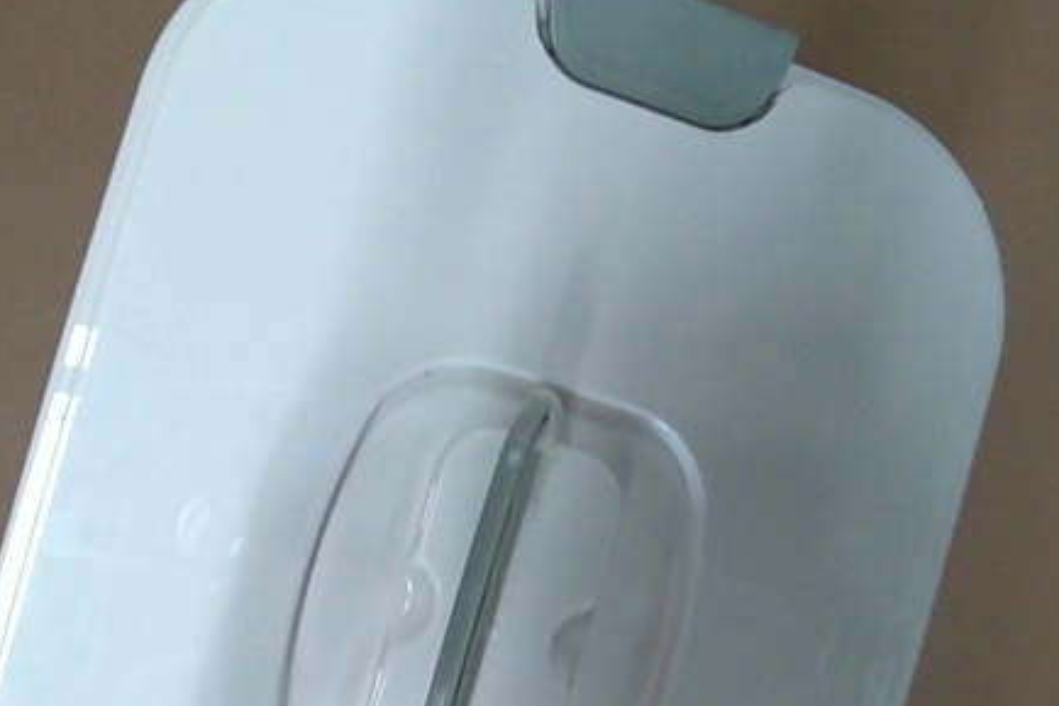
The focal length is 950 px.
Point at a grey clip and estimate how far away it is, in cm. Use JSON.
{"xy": [635, 37], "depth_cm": 23.4}
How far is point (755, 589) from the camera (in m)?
0.256
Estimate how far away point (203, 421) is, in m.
0.229
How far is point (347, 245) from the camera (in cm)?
23.2
